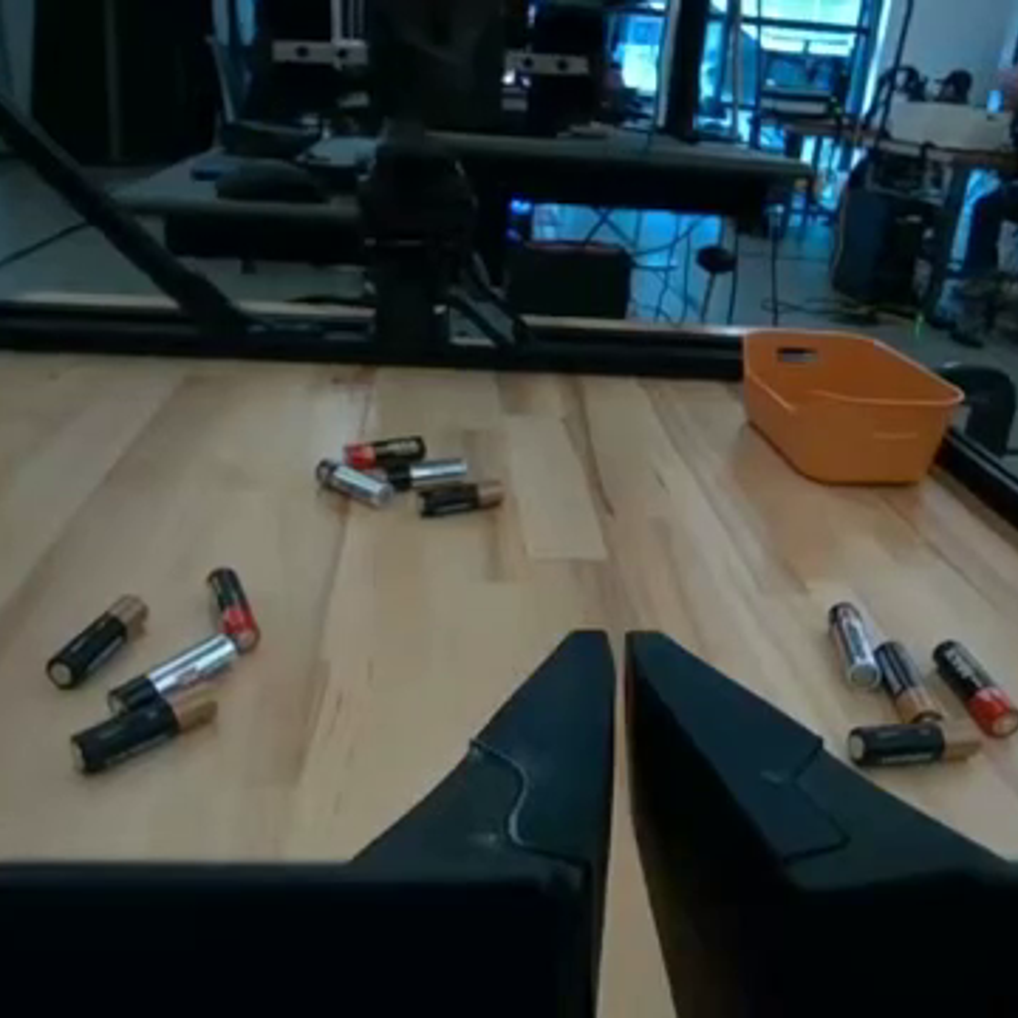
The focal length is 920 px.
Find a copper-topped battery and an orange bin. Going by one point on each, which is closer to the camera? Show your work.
Copper-topped battery: at (917, 708), depth ≈ 35.5 cm
Orange bin: at (846, 405), depth ≈ 54.9 cm
Depths: 35.5 < 54.9
Answer: copper-topped battery
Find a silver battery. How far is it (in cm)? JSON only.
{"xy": [846, 623], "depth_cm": 40.5}
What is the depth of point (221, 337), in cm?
71.0
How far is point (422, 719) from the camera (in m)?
0.345
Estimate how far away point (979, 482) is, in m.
0.577
